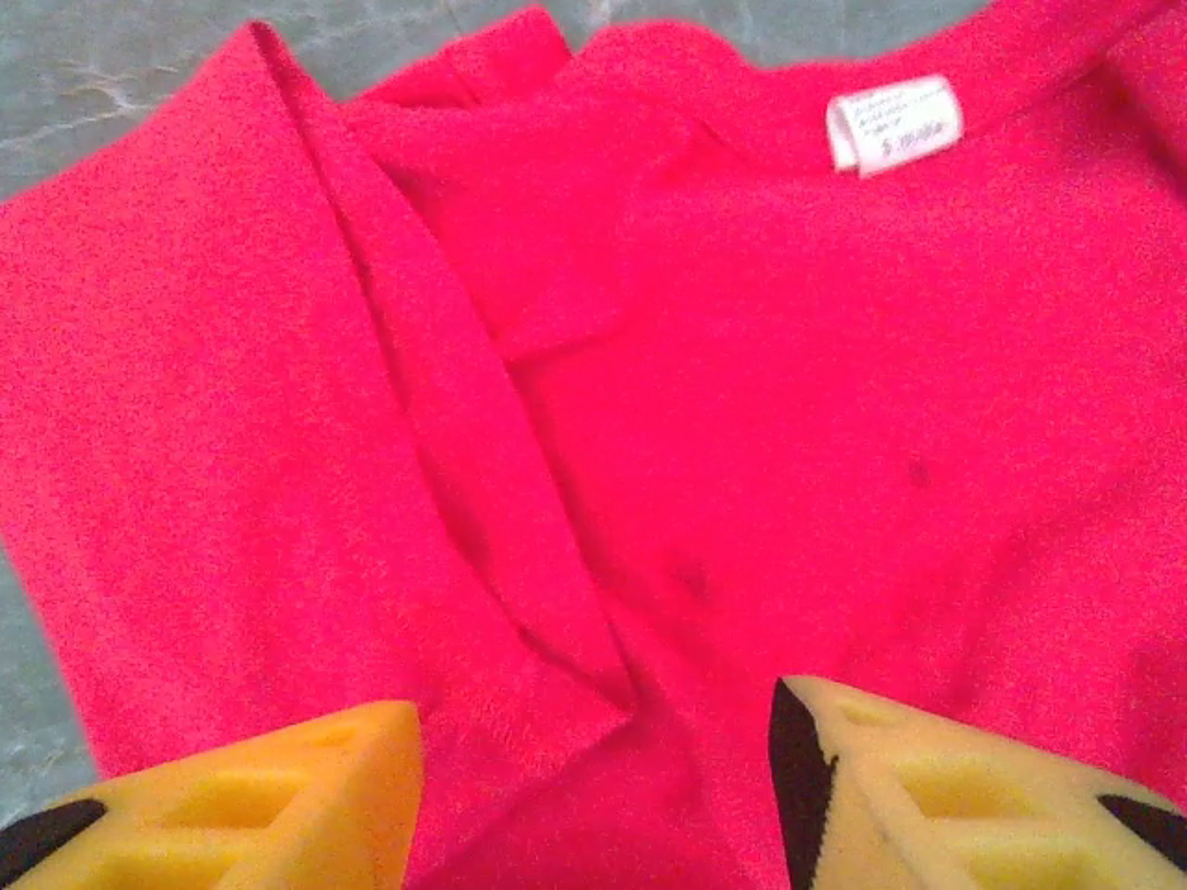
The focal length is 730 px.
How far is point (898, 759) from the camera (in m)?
0.070
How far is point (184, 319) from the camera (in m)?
0.178
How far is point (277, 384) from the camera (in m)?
0.174
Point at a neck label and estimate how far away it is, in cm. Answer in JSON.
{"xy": [894, 128], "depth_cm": 17.4}
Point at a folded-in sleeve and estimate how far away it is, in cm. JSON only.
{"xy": [446, 464], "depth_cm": 17.4}
